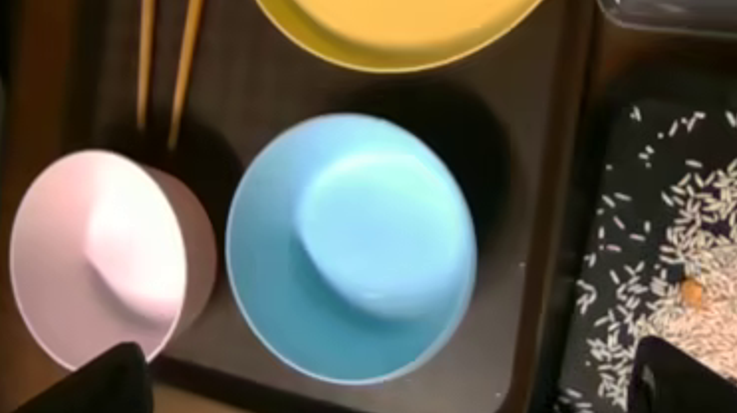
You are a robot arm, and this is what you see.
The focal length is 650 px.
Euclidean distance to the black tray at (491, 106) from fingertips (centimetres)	23.2
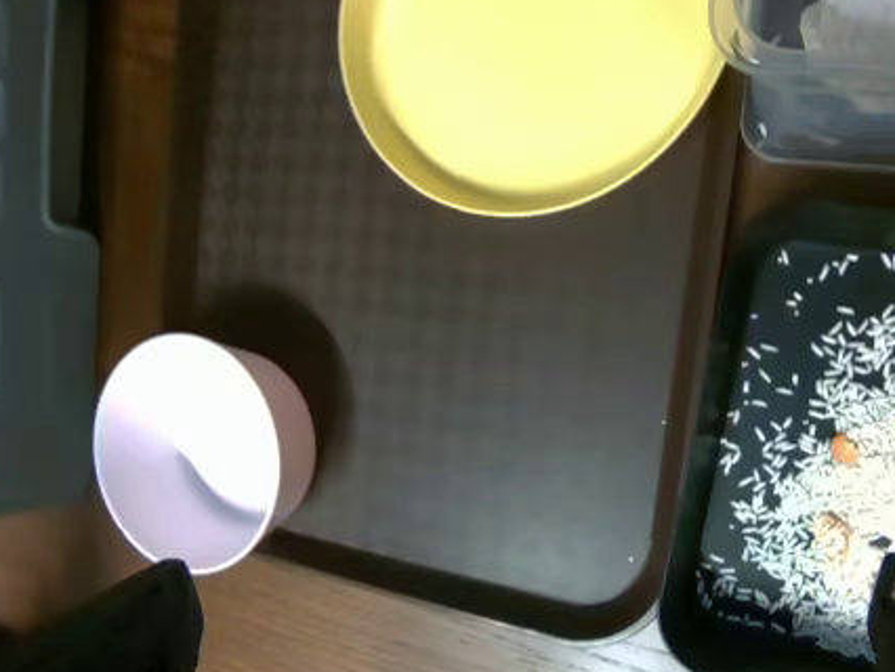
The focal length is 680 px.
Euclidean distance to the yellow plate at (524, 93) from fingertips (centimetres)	27.2
